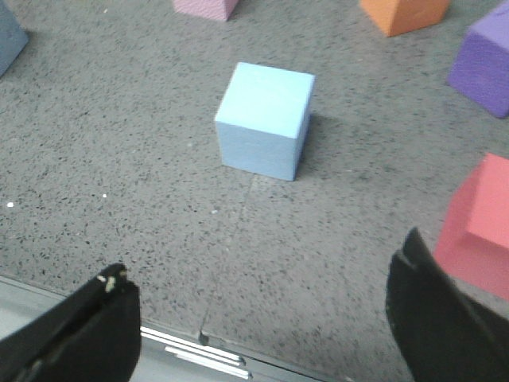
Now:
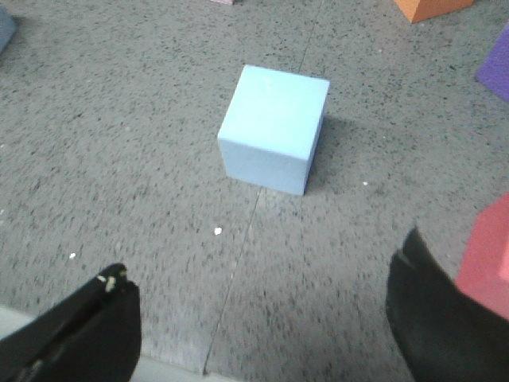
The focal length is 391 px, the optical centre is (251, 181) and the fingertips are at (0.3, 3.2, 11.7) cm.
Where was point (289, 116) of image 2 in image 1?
[278, 103]
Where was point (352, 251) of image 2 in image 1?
[339, 228]
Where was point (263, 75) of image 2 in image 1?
[255, 70]
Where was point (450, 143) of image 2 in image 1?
[425, 137]
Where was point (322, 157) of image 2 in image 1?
[310, 148]
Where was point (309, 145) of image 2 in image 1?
[297, 125]
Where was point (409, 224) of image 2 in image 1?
[390, 205]
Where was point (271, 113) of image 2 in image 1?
[262, 100]
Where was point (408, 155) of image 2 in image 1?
[388, 147]
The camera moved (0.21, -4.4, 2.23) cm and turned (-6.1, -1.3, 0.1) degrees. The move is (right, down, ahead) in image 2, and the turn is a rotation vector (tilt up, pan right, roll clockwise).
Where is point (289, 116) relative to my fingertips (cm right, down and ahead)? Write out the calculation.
Same point in image 1: (278, 103)
Lens distortion: small
Without the rotation = (278, 103) rotated by (6.1, 1.3, -0.1) degrees = (288, 58)
Shift in y = 58 - 116 = -58 px
Pixels from centre = 58 - 181 = -123 px
Depth = (focal length * move down - pixels from centre * move ahead) / shift = (391 * (-4.4) - (-123) * 2.23) / (-58) = (-1720.4 - (-274.29)) / (-58) = -1446.11 / (-58) = 24.9 cm
Right of the camera = (x - centre x) * depth / focal length = (289 - 251) * 24.9 / 391 = 2.4 cm
Down from the camera = (y - centre y) * depth / focal length = (116 - 181) * 24.9 / 391 = -4.1 cm
Offset = (right, down, depth) - fingertips = (2.4, -4.1, 24.9) - (0.3, 3.2, 11.7) = (2.1, -7.3, 13.2) cm
Between the fingers? no
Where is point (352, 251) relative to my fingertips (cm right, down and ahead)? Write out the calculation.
Same point in image 1: (339, 228)
Lens distortion: small
Without the rotation = (339, 228) rotated by (6.1, 1.3, -0.1) degrees = (348, 186)
Shift in y = 186 - 251 = -65 px
Pixels from centre = 186 - 181 = 5 px
Depth = (focal length * move down - pixels from centre * move ahead) / shift = (391 * (-4.4) - 5 * 2.23) / (-65) = (-1720.4 - 11.15) / (-65) = -1731.55 / (-65) = 26.6 cm
Right of the camera = (x - centre x) * depth / focal length = (352 - 251) * 26.6 / 391 = 6.9 cm
Down from the camera = (y - centre y) * depth / focal length = (251 - 181) * 26.6 / 391 = 4.8 cm
Offset = (right, down, depth) - fingertips = (6.9, 4.8, 26.6) - (0.3, 3.2, 11.7) = (6.6, 1.6, 14.9) cm
Between the fingers? no
